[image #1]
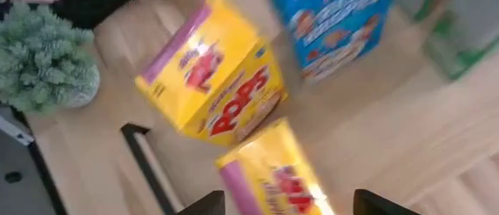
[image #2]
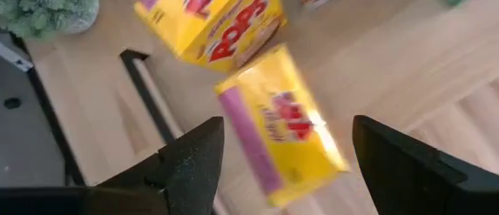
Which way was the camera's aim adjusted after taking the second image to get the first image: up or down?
Up.
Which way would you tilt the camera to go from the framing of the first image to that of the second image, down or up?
Down.
